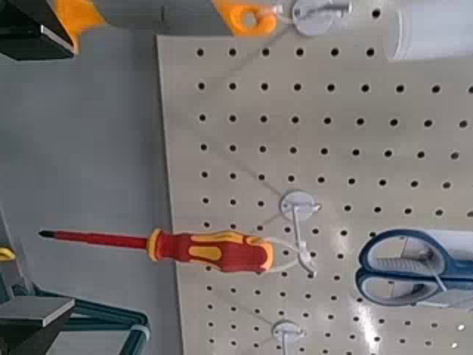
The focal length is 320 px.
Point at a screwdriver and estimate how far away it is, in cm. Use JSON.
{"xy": [228, 250], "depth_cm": 24.4}
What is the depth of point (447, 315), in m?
0.356
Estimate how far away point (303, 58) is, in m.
0.273
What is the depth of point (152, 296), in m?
0.445
